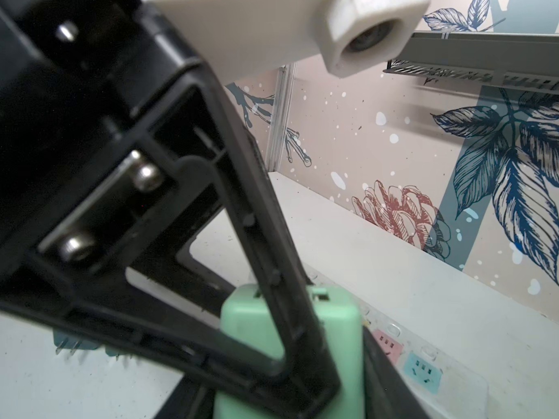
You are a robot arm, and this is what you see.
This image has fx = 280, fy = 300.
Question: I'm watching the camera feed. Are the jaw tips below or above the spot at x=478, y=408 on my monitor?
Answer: above

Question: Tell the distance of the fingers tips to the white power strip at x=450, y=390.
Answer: 0.289 metres

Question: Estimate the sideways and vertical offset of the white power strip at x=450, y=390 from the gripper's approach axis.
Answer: right: 0.166 metres; down: 0.215 metres

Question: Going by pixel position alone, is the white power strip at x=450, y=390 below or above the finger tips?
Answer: below

